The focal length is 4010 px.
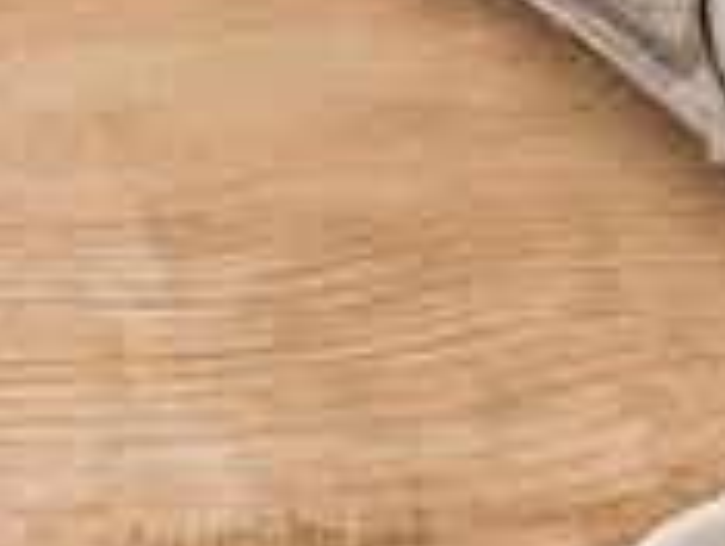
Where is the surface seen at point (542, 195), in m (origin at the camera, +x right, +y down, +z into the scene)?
(0.04, -0.02, 0.88)

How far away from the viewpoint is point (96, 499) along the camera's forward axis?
0.88 metres

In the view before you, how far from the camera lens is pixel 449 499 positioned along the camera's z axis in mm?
876

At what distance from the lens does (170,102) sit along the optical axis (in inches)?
34.8

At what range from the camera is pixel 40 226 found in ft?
2.90

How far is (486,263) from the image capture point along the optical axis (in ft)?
2.89

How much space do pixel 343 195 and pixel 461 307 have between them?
0.04 m

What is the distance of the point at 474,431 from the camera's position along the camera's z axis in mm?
877

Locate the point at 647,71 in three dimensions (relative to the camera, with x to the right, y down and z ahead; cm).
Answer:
(6, -4, 85)

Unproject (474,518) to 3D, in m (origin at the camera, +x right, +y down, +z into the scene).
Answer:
(0.02, 0.05, 0.88)

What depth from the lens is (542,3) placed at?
0.85 meters

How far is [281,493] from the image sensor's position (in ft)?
2.88

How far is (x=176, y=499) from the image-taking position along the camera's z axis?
879 millimetres

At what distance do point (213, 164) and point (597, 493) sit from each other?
11 centimetres
